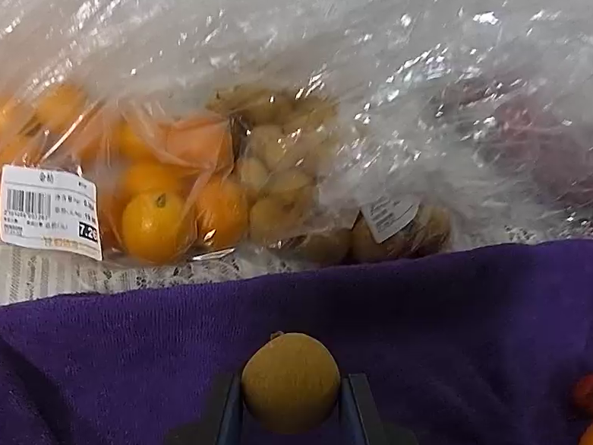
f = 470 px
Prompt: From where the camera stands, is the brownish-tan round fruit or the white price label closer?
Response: brownish-tan round fruit

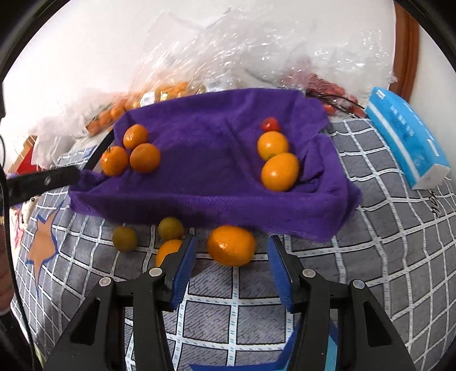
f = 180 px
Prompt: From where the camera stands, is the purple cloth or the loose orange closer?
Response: loose orange

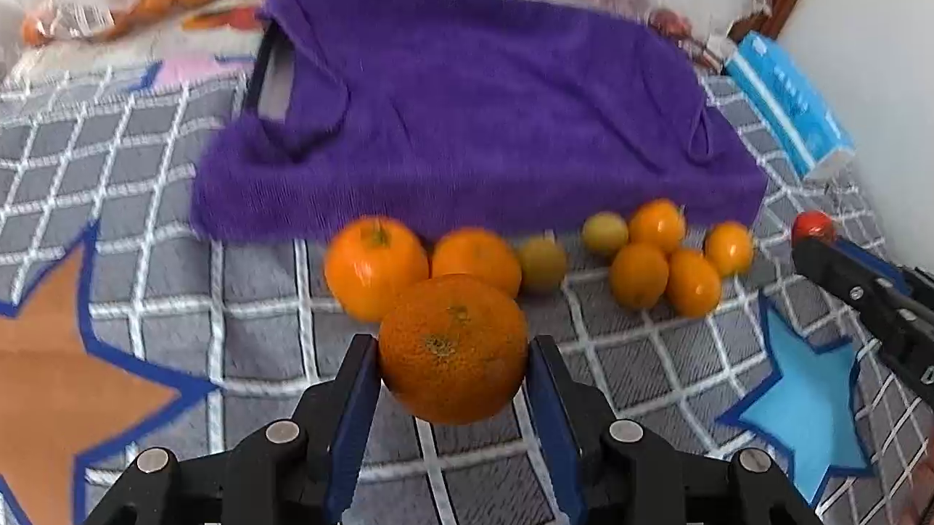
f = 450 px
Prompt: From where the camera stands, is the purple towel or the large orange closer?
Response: large orange

